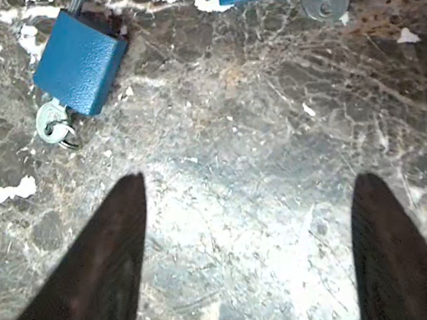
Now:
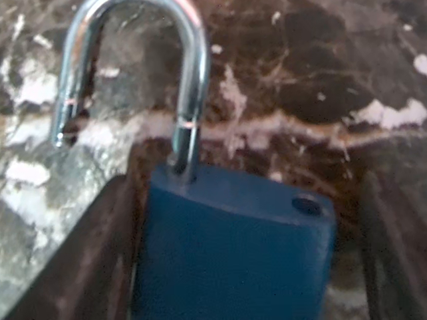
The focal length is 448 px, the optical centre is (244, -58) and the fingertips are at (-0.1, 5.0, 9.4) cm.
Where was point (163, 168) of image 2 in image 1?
[68, 10]
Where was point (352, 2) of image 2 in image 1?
out of view
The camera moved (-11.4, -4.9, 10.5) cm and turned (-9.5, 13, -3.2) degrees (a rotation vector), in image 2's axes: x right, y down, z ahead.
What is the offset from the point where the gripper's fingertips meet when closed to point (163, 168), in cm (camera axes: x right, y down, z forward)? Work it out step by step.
Same point in image 1: (68, 10)
Lens distortion: small
Corrected for the turn = (68, 10) rotated by (9.5, -13, 3.2) degrees = (-63, -75)
Disparity in y = -75 - 168 = -243 px
Pixels from centre = -75 - (-58) = -17 px
Depth = (focal length * move down - pixels from centre * move ahead) / disparity = (448 * (-4.9) - (-17) * 10.5) / (-243) = (-2195.2 - (-178.5)) / (-243) = -2016.7 / (-243) = 8.3 cm
Right of the camera ≈ -1.5 cm
Down from the camera ≈ 3.9 cm
Offset = (right, down, depth) - fingertips = (-1.5, 3.9, 8.3) - (-0.1, 5.0, 9.4) = (-1.4, -1.1, -1.1) cm
Between the fingers? maybe
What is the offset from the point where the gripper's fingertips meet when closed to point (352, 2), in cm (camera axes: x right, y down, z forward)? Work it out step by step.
Same point in image 1: out of view, so can't triangulate
Depth ≈ 9.7 cm
Right of the camera = (x - centre x) * depth / focal length = (352 - 244) * 9.7 / 448 = 2.3 cm
Down from the camera = (y - centre y) * depth / focal length = (2 - (-58)) * 9.7 / 448 = 1.3 cm
Offset = (right, down, depth) - fingertips = (2.3, 1.3, 9.7) - (-0.1, 5.0, 9.4) = (2.4, -3.7, 0.3) cm
Between the fingers? no
